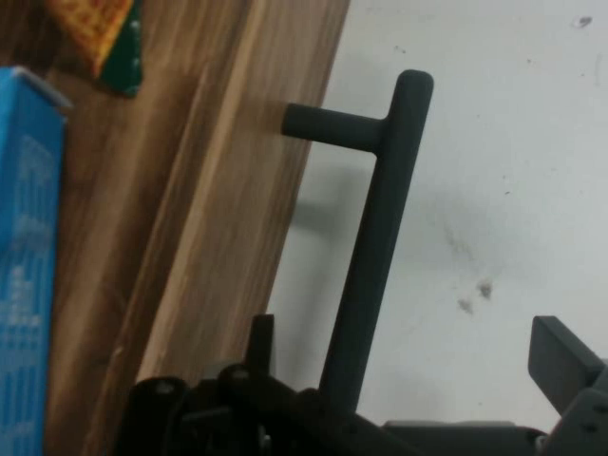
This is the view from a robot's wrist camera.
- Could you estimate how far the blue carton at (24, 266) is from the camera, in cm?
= 14.1
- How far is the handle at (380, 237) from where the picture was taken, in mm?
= 213
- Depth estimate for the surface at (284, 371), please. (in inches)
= 11.0
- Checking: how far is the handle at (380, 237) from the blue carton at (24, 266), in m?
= 0.120
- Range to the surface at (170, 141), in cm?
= 16.6
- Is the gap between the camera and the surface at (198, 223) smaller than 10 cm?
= No
